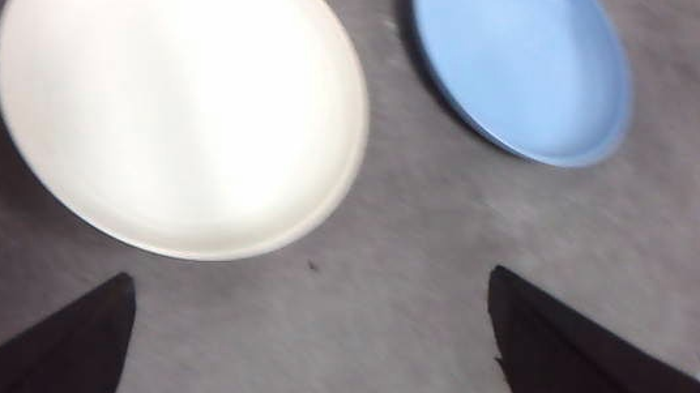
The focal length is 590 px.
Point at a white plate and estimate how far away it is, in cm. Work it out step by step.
Position in the image: (180, 85)
Opposite edges: (6, 1), (354, 175)
Span in pixels = √((354 − 6)² + (175 − 1)²) = 389 px
Physical span ≈ 20.5 cm
Distance from the camera = focal length × physical span / span in pixels = 590 × 20.5 / 389 = 31.1 cm
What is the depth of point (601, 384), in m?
0.082
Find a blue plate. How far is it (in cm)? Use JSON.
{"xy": [523, 48], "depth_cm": 47.6}
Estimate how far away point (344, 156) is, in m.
0.356
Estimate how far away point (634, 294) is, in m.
0.438
